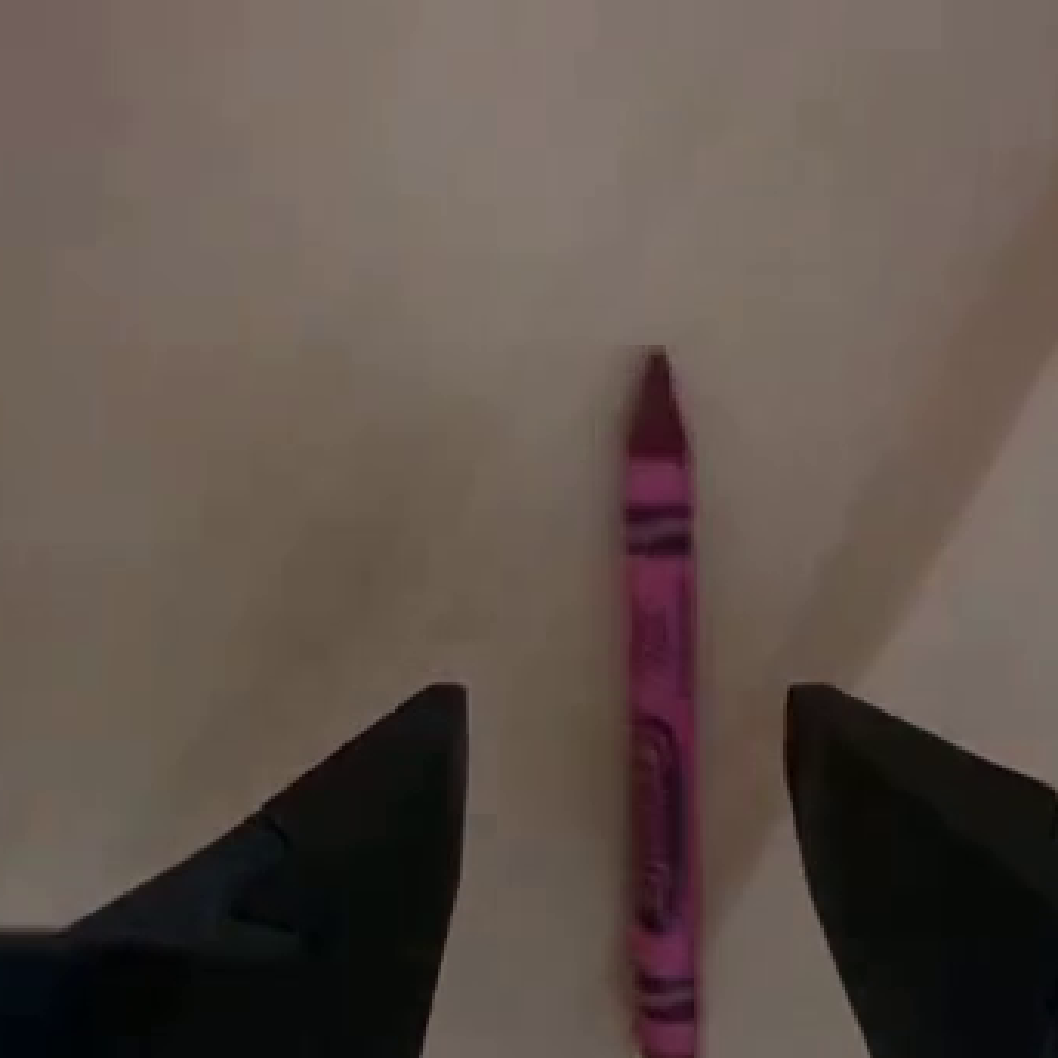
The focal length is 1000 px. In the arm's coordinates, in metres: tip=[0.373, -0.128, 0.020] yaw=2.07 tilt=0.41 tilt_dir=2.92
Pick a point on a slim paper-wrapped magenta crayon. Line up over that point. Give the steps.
Slim paper-wrapped magenta crayon: pixel (658, 448)
Where the gripper would land: (591, 707)
Gap right in the picture ≈ 0.007 m
Gap up in the picture ≈ 0.033 m
Picture right, in the arm's axes = (cos(yaw), sin(yaw)) = (cos(2.07), sin(2.07)) = (-0.479, 0.878)
Picture up, in the arm's axes = (-sin(yaw), cos(yaw)) = (-0.878, -0.479)
Move = gap right × picture right + gap up × picture up = 0.007 × (-0.479, 0.878) + 0.033 × (-0.878, -0.479) = (-0.032, -0.010) m
Goal = tip + move = (0.373, -0.128) + (-0.032, -0.010) = (0.341, -0.138) m
Distance to move = √((-0.032)² + (-0.010)²) = 0.034 m
Lined up already (within 0.02 m)? 0.034 ≥ 0.02, so no
